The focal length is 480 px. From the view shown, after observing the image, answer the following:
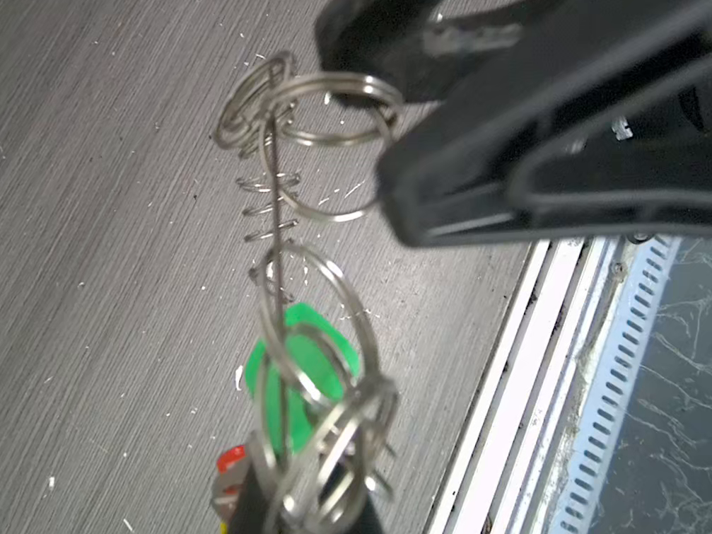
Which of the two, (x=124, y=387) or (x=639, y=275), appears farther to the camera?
(x=639, y=275)

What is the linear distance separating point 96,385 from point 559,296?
372 mm

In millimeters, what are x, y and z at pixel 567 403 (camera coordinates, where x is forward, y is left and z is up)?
(436, -171, -101)

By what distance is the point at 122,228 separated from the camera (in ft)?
1.058

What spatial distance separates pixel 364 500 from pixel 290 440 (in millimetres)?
14

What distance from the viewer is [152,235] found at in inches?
12.95

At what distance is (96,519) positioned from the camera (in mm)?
325

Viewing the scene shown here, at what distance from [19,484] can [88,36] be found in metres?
0.291

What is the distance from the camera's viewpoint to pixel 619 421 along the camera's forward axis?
45.1 cm

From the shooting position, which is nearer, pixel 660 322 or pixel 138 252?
pixel 138 252

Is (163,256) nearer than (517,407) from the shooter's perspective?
Yes

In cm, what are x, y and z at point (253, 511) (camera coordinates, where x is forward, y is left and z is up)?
(7.0, 1.5, -3.1)

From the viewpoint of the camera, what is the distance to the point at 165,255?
33.2 centimetres

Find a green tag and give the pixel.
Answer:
(307, 362)

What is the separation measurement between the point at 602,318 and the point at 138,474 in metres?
0.387

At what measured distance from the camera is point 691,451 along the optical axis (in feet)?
1.553

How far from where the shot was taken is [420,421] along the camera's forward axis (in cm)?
39.9

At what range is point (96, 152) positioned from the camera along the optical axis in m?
0.314
